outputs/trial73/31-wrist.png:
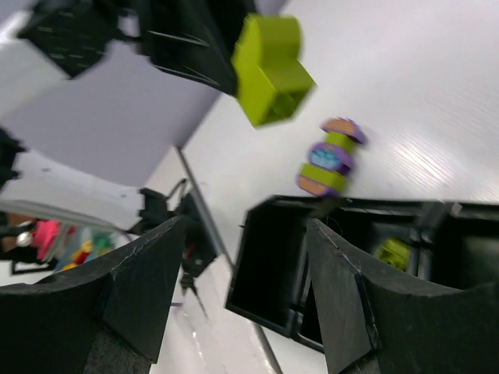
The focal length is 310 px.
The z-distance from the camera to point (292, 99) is 17 centimeters.
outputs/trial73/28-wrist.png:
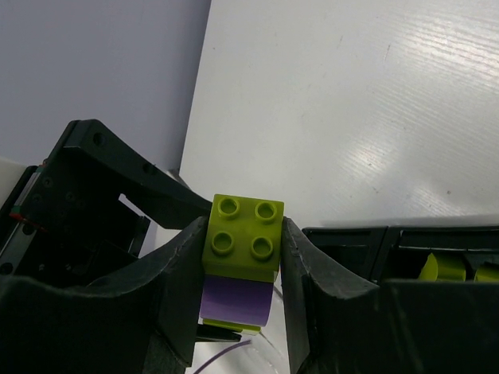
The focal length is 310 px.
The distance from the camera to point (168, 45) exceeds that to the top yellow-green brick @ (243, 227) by 48 centimeters.
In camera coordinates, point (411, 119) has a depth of 32 centimeters.
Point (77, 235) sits 17 centimeters from the camera.
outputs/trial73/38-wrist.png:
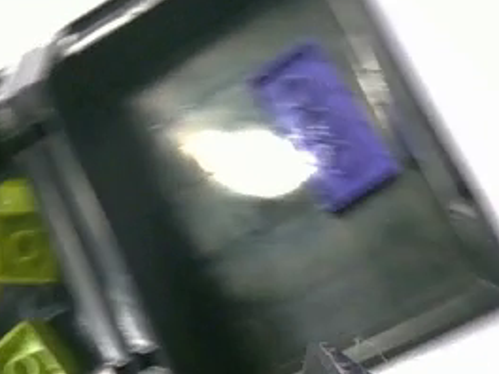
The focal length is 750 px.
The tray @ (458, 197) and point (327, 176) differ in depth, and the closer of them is the tray @ (458, 197).
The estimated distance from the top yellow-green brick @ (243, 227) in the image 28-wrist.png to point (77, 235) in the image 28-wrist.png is 10 centimeters.
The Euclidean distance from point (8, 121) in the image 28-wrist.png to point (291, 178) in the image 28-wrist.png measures 48 centimeters.
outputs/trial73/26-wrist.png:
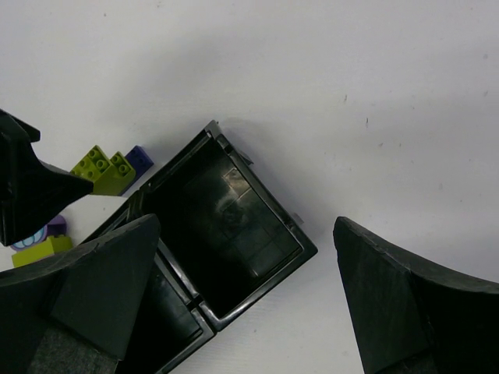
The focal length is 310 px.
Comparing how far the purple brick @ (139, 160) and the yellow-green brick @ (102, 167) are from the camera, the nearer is the yellow-green brick.
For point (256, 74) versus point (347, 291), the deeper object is point (256, 74).
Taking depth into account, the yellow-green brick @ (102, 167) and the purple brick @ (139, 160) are 6 centimeters apart.
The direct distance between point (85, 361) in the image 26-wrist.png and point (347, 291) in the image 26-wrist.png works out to 10 centimeters.
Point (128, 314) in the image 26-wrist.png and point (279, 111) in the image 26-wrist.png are 29 centimeters apart.
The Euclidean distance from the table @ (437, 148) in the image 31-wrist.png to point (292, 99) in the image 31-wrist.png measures 27 centimeters.
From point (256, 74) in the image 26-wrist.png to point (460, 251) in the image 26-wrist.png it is 29 centimeters.
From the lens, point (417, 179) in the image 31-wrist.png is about 37 centimeters away.
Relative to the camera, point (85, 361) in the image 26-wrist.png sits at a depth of 9 centimeters.
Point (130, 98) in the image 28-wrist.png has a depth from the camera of 63 centimeters.
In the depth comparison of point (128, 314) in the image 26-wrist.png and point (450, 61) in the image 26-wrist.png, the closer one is point (128, 314) in the image 26-wrist.png.
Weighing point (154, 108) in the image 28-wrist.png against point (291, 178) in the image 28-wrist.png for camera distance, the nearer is point (291, 178) in the image 28-wrist.png.
